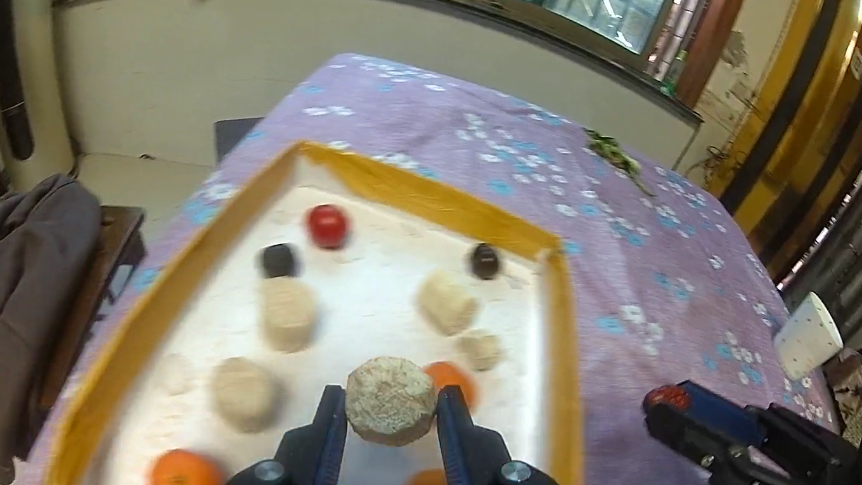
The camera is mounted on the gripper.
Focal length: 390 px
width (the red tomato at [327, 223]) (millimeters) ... 27
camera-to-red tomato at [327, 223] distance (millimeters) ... 256
